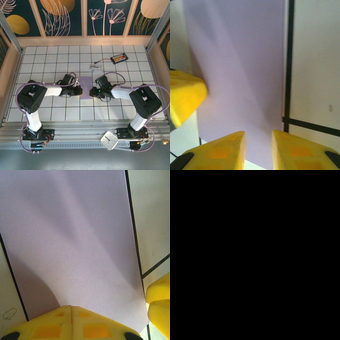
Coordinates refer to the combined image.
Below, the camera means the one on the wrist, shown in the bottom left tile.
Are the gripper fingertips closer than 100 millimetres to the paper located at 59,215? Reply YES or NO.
YES.
